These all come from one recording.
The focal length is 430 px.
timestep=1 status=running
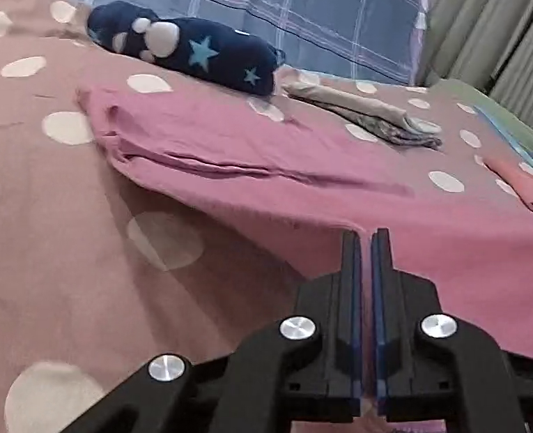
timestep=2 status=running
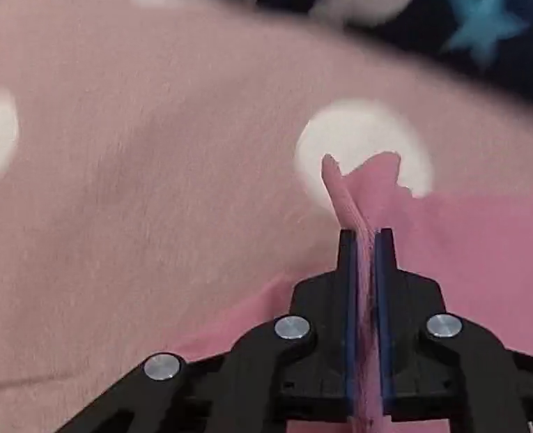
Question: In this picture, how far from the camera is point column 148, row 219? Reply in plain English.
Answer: Roughly 16 cm.

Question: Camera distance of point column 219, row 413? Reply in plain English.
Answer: Maybe 7 cm.

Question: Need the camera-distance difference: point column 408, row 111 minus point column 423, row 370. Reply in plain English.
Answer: Point column 408, row 111 sits 15 cm further back.

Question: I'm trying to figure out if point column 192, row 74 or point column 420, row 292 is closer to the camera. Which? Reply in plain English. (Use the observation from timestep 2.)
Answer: Point column 420, row 292 is the nearer one.

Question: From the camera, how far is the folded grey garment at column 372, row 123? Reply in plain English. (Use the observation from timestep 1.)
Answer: Somewhere near 79 cm.

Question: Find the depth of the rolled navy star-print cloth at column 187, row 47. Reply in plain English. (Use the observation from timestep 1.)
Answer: Somewhere near 67 cm.

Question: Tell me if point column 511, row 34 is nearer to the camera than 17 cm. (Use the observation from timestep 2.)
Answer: no

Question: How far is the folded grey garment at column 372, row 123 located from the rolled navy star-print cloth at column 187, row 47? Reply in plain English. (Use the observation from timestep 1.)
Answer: Somewhere around 37 cm.

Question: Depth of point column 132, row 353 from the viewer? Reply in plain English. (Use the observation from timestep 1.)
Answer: Somewhere near 27 cm.

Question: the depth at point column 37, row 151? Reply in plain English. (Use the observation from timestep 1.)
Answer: Roughly 38 cm.

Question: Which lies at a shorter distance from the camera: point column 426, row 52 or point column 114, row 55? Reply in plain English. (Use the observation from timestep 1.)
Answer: Point column 114, row 55 is closer.

